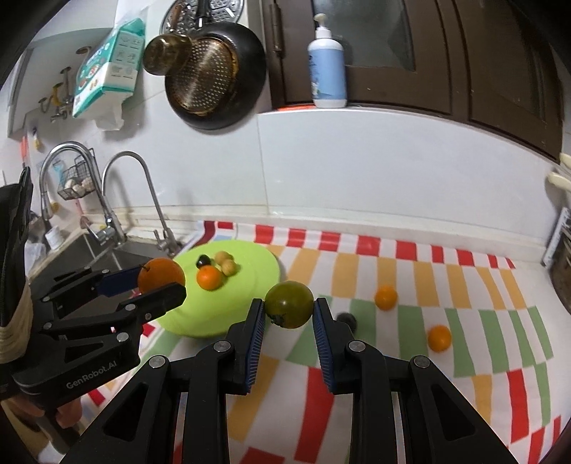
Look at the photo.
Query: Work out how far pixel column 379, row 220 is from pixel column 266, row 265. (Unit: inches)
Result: 8.7 in
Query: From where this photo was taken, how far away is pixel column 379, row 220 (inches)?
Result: 15.1 in
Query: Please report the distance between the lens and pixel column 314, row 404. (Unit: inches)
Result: 7.1 in
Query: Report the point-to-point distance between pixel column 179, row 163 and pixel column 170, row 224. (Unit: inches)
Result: 7.0 in
